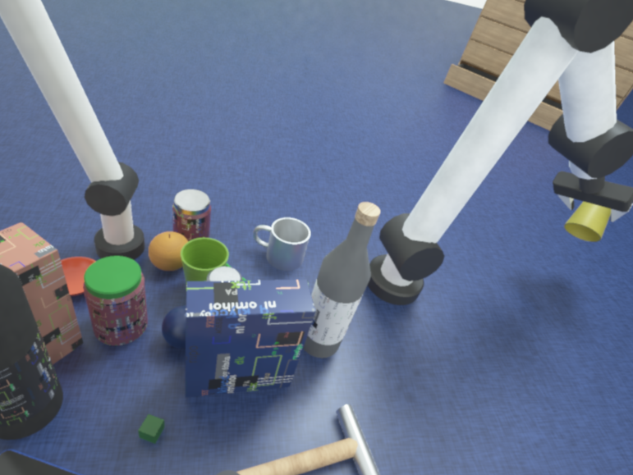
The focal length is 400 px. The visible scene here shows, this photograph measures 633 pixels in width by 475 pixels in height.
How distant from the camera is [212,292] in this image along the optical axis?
0.502 m

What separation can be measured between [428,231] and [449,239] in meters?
0.341

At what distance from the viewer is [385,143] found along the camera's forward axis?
138.6 cm

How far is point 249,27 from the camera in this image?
2.056 m

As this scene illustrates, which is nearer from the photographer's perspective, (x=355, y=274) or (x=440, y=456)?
(x=355, y=274)

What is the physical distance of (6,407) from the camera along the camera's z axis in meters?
0.459

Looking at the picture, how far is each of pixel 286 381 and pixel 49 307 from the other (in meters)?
0.347

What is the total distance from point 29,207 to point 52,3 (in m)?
1.397

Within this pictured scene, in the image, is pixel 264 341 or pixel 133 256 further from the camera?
pixel 133 256

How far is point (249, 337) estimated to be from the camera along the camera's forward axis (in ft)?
1.718

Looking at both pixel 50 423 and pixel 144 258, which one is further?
pixel 144 258

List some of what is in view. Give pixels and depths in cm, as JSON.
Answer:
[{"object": "jar", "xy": [191, 214], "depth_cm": 75.8}, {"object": "block", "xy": [151, 428], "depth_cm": 53.1}, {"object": "cup", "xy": [589, 219], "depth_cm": 87.6}]

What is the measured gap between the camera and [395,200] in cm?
112.4

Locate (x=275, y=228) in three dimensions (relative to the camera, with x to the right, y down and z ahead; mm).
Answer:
(-85, -19, 833)

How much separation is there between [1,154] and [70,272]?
1.397 feet

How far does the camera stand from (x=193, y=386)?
1.896 feet

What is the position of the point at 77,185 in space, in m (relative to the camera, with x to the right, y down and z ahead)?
(-0.528, -0.115, 0.885)

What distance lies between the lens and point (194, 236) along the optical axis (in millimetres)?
793
